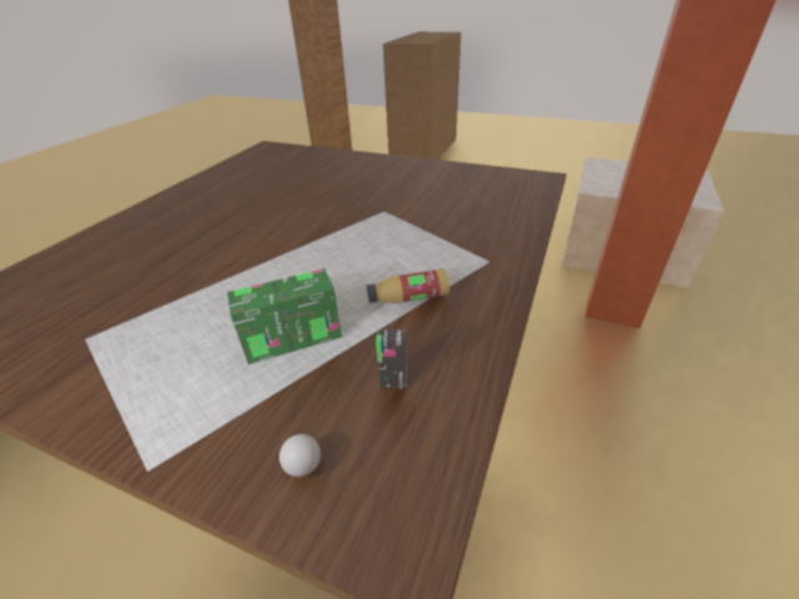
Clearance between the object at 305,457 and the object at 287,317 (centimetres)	16.3
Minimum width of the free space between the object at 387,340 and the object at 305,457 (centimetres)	11.6
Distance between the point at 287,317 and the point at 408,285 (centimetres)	19.7
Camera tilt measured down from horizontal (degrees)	38
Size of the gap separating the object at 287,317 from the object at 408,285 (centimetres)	6.0
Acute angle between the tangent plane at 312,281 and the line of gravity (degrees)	90
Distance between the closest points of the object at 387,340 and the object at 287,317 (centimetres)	9.9
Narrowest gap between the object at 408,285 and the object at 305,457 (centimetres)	25.6
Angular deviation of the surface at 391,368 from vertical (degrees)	0
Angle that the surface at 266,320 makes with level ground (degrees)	90
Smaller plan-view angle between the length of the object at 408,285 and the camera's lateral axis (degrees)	13
